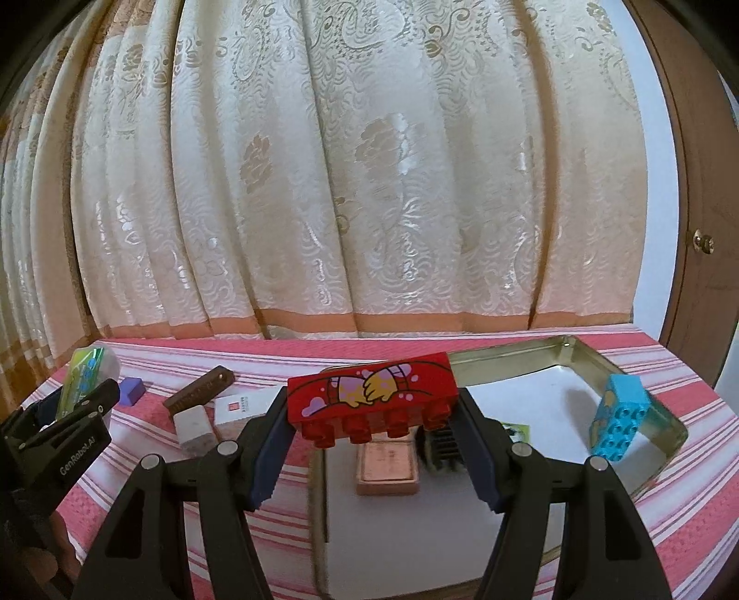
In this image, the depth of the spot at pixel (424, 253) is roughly 357 millimeters.
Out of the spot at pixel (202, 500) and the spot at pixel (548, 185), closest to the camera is the spot at pixel (202, 500).
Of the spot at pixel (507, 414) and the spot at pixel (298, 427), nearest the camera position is the spot at pixel (298, 427).
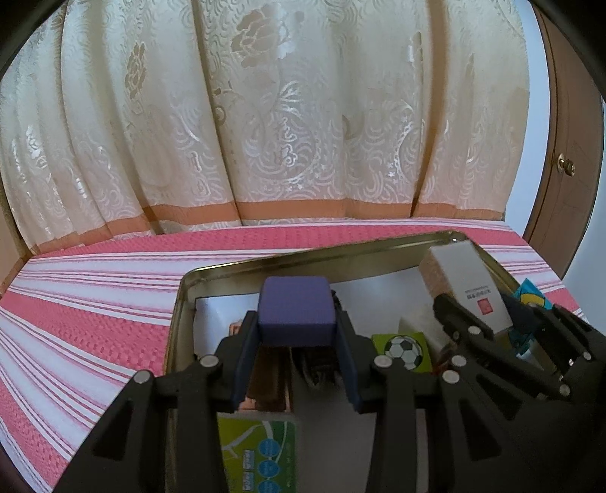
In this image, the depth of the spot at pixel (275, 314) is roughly 108 millimeters.
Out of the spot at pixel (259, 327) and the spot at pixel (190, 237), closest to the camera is the spot at pixel (259, 327).
